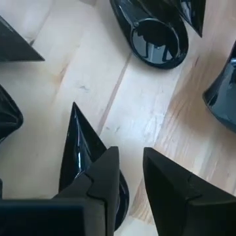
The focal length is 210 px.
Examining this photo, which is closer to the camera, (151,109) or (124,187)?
(124,187)

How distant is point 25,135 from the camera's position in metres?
0.16

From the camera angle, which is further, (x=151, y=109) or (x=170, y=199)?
(x=151, y=109)

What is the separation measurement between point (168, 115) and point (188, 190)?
0.11 metres

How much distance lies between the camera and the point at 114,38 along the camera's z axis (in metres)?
0.17

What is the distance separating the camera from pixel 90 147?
0.463ft

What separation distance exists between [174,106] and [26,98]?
116mm

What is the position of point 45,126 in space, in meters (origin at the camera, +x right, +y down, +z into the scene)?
(-0.055, 0.006, 0.159)

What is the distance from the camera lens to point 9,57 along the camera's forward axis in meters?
0.15

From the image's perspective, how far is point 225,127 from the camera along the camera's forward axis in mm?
180

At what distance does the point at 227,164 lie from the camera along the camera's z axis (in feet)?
0.58

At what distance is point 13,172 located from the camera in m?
0.15

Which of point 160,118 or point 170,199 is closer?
point 170,199

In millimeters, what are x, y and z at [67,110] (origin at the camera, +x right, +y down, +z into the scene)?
(-39, -6, 162)

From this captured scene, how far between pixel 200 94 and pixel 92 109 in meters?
0.09

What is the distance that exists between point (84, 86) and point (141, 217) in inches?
4.37

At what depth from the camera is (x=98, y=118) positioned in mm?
165
